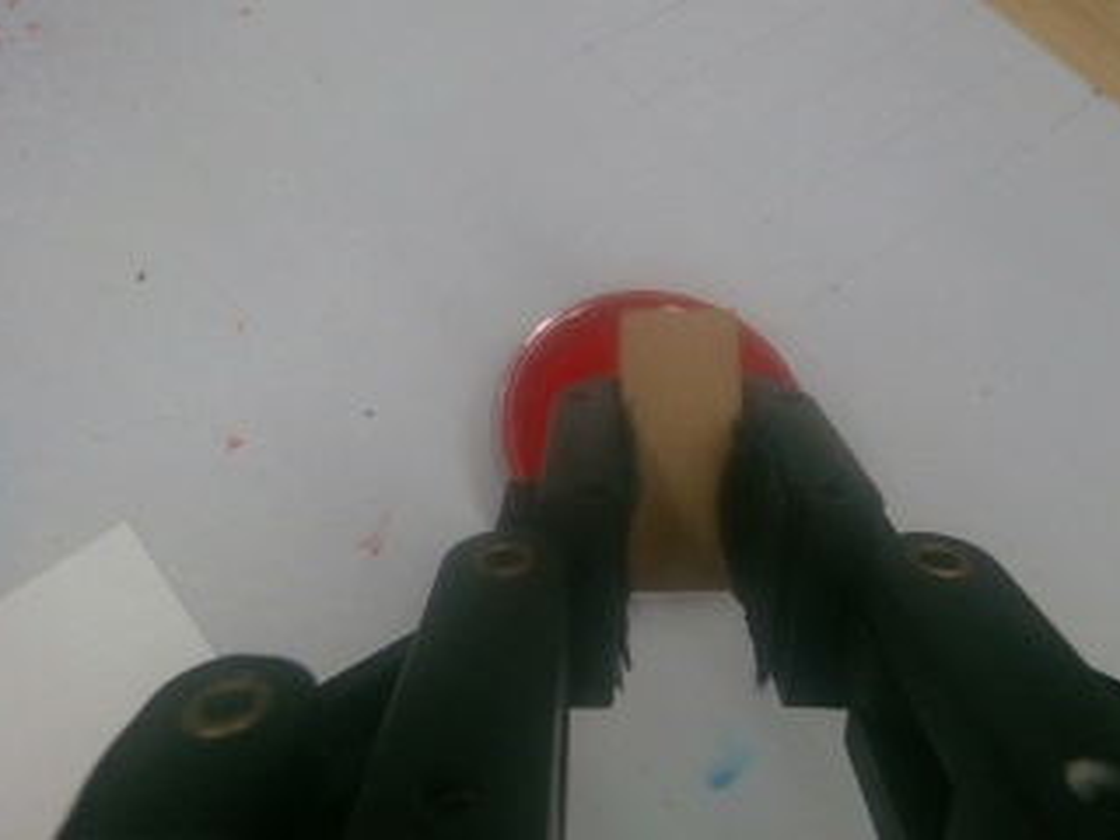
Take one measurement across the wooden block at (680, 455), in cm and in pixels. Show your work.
Physical span: about 3.8 cm
Opposite edges: (680, 313), (680, 589)
Span in pixels = 589 - 313 = 276 px
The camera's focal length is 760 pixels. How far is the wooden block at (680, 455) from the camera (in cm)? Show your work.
Distance = focal length * physical span / span in pixels = 760 * 3.8 / 276 = 10.5 cm
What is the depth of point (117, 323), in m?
0.196
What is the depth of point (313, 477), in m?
0.184
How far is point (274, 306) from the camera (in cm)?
20.3
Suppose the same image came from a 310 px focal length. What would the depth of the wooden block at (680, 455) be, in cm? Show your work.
Distance = focal length * physical span / span in pixels = 310 * 3.8 / 276 = 4.3 cm
